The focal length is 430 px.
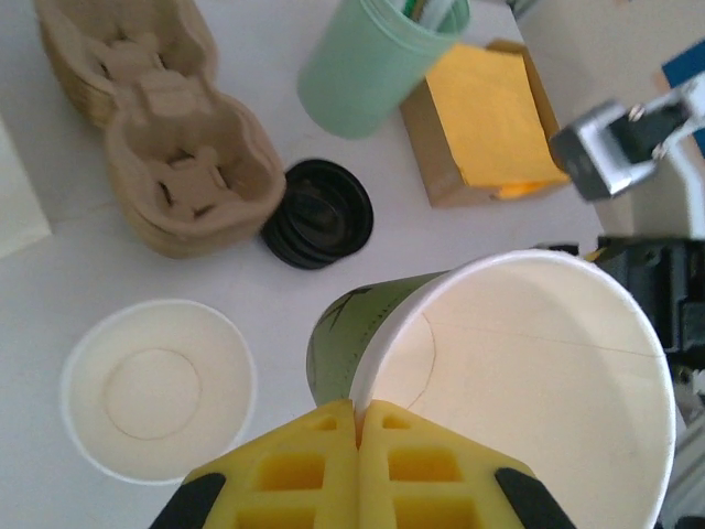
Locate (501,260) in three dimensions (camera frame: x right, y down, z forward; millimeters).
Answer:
(33, -1, 95)

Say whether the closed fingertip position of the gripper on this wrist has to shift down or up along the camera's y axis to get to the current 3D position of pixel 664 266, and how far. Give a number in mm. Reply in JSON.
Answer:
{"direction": "up", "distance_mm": 34}

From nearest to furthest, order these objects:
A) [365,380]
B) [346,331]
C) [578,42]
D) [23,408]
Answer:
[365,380] → [346,331] → [23,408] → [578,42]

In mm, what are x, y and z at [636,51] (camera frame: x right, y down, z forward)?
(421, -316, 637)

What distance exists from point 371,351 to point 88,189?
335mm

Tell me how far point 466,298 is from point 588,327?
38 millimetres

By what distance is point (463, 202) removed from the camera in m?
0.51

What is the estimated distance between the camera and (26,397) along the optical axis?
0.928 ft

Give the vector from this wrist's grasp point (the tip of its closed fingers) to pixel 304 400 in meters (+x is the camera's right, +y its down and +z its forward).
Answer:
(-0.043, 0.081, 0.274)

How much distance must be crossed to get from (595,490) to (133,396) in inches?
11.74

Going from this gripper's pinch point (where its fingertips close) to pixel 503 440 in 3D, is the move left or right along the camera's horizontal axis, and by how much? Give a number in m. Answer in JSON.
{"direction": "right", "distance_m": 0.048}

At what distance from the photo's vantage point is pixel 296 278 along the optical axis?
0.40 meters

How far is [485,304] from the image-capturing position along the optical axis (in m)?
0.14

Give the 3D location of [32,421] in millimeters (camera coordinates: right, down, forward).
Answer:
(-210, 103, 281)

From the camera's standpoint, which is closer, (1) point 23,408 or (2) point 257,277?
(1) point 23,408

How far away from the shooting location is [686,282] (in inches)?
6.57

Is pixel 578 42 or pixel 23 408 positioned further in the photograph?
pixel 578 42

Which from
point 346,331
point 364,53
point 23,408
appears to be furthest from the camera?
point 364,53

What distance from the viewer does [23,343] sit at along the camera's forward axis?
290 millimetres

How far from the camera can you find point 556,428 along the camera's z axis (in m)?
0.13

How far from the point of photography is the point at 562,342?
13.0 centimetres

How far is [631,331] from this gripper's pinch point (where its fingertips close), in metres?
0.07

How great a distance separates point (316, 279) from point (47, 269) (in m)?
0.21

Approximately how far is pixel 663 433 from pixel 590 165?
133 millimetres

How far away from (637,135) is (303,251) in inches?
9.52

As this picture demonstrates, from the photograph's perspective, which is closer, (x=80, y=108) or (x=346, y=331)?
(x=346, y=331)

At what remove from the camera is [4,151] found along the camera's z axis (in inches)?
8.23
